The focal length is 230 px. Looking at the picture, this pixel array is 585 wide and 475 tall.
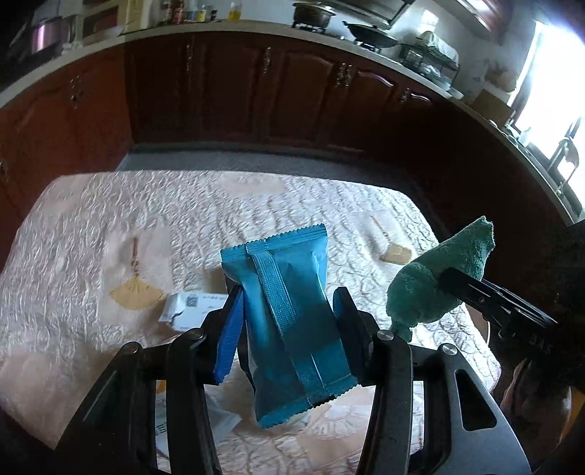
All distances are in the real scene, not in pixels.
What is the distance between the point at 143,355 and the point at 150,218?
0.27 m

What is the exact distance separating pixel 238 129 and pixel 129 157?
695mm

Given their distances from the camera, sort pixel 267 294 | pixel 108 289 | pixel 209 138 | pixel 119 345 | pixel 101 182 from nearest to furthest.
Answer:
pixel 267 294
pixel 119 345
pixel 108 289
pixel 101 182
pixel 209 138

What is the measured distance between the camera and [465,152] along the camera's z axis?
104.0 cm

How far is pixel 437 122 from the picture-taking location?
120.9 cm

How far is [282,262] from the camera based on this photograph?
127 mm

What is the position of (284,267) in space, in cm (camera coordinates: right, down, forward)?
(-0.4, 1.7, 12.6)

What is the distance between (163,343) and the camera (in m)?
0.19

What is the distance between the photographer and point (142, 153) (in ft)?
3.59

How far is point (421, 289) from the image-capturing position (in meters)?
0.14

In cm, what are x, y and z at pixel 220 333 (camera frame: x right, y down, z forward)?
(-2.8, 3.7, 8.0)

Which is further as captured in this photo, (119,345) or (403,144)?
(403,144)

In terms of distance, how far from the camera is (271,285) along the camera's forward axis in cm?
11.7

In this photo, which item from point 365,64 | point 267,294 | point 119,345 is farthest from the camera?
point 365,64

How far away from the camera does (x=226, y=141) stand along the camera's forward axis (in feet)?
3.99

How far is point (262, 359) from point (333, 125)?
1.39 meters

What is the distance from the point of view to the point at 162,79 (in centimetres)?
80.7

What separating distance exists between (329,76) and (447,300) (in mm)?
1239

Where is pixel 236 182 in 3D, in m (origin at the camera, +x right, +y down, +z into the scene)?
(-0.092, -0.090, 0.359)

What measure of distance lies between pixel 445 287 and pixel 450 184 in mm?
1480

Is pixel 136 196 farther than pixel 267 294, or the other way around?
pixel 136 196

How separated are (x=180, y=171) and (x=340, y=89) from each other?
1097 millimetres

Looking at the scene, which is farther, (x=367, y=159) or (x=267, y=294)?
(x=367, y=159)
